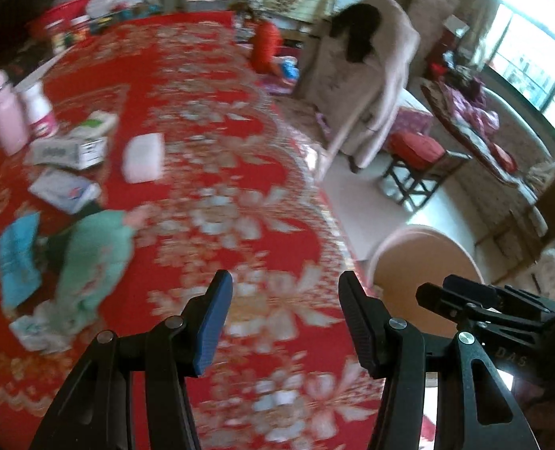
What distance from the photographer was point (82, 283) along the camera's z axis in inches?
5.45

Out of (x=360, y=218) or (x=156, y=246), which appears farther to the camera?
(x=360, y=218)

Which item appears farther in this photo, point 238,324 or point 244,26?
point 244,26

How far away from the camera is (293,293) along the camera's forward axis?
221 mm

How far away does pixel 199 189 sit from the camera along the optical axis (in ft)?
0.87

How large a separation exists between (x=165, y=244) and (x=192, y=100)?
0.27 m

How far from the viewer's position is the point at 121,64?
433 mm

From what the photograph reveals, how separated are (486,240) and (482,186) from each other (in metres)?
0.47

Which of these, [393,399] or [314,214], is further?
[314,214]

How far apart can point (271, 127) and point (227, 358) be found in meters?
0.31

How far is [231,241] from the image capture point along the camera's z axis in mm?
238

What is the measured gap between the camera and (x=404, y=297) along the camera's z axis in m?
0.49

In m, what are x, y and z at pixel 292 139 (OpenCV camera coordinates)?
(0.021, -0.129, 0.353)

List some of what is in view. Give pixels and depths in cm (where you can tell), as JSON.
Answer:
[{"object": "blue packet", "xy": [16, 259]}, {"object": "crumpled white scrap", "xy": [33, 329]}, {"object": "table", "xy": [216, 149], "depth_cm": 30.5}, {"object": "pink bottle", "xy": [4, 116]}, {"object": "green wrapper", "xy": [89, 260], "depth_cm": 14.7}, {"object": "red cushion", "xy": [416, 149], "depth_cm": 118.4}]

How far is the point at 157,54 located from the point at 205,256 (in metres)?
0.60

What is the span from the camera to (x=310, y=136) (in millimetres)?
841

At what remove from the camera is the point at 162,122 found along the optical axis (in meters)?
0.32

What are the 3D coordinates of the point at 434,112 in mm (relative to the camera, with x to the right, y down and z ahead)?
(1507, -1076, 1824)
